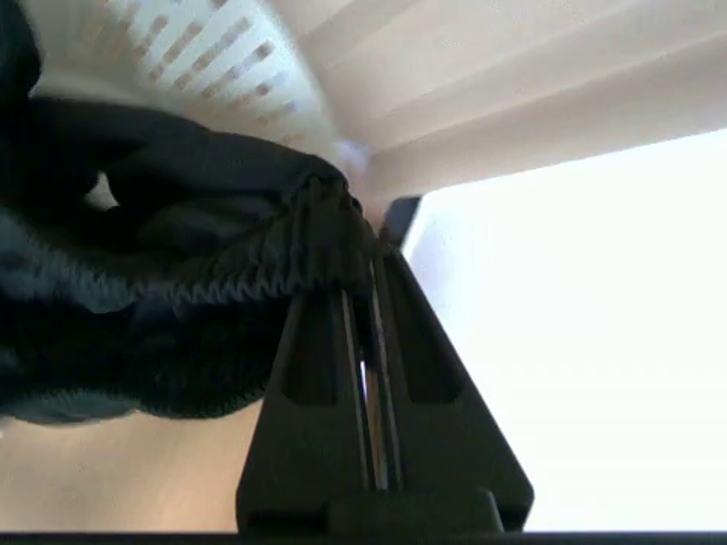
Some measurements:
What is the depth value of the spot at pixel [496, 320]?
Its depth is about 753 mm.
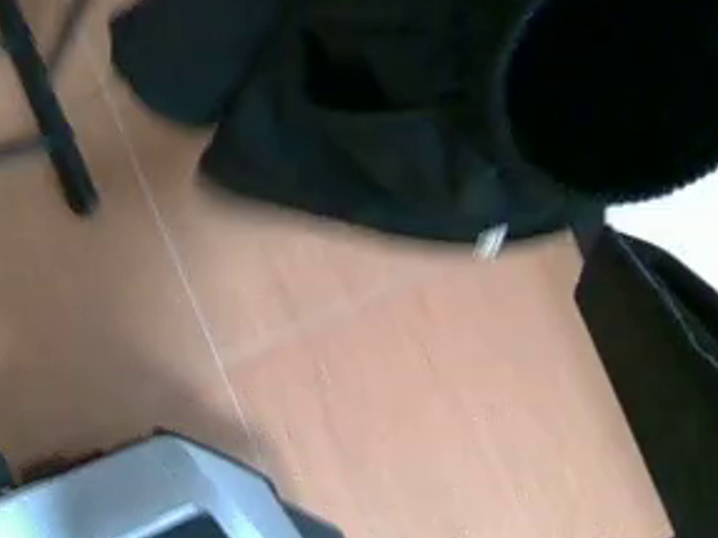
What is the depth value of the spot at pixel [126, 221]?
Its depth is about 1224 mm.
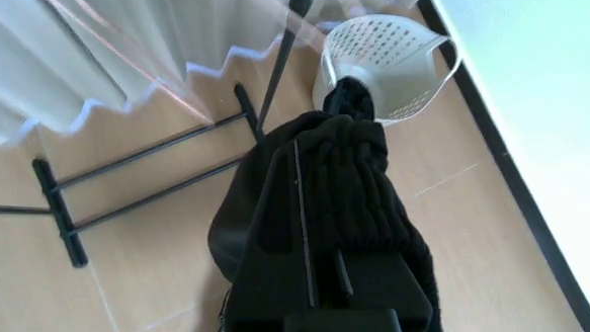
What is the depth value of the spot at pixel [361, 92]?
Its depth is about 1019 mm.
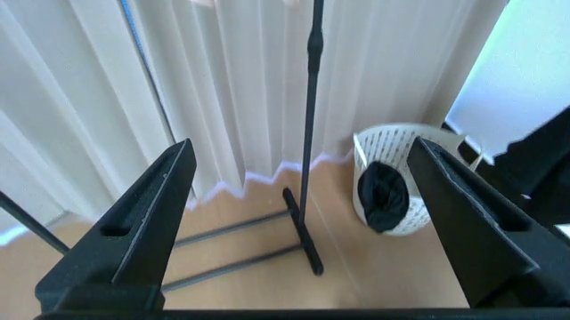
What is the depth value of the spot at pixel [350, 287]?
Its depth is about 1054 mm.
